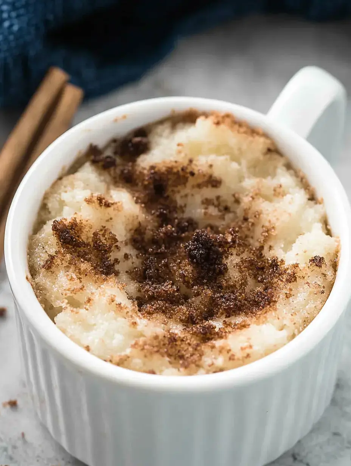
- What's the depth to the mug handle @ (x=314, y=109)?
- around 310mm
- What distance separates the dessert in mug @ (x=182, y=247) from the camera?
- around 282mm
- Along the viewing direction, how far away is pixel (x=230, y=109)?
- around 306mm
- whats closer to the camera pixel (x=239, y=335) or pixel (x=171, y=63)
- pixel (x=239, y=335)
